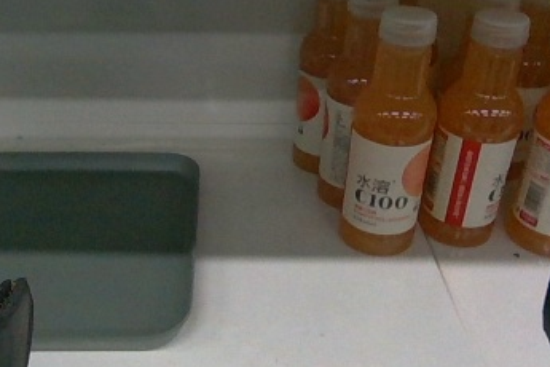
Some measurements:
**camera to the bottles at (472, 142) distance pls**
From where the picture was taken, the bottles at (472, 142) is about 18.9 inches away.

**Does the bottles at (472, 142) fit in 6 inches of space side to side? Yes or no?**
yes

